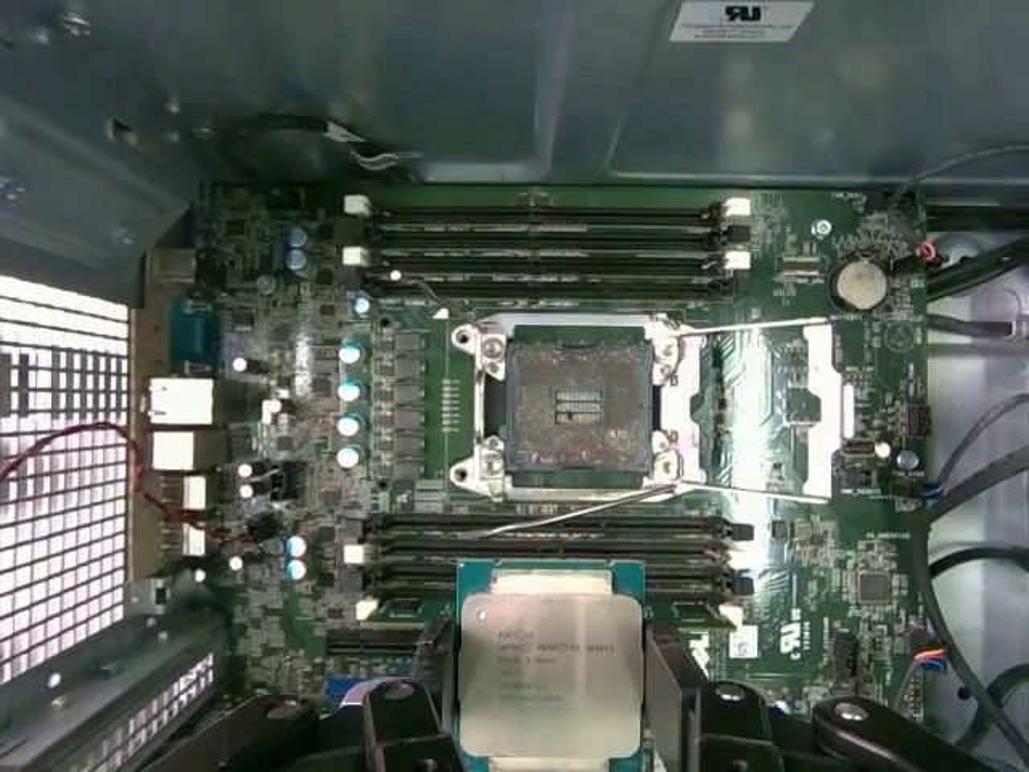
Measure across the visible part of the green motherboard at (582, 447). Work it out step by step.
True size ≈ 28.4 cm
Endpoints: (233, 440), (925, 454)
Apparent size = √((925 - 233)² + (454 - 440)²) = 692 px
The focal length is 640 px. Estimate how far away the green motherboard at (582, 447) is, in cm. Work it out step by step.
Distance from the camera = focal length × true size / apparent size = 640 × 28.4 / 692 = 26.3 cm
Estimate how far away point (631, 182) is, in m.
0.260
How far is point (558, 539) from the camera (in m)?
0.257
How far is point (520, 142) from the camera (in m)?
0.226
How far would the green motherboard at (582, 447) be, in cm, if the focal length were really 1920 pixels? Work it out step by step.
Distance from the camera = focal length × true size / apparent size = 1920 × 28.4 / 692 = 78.8 cm
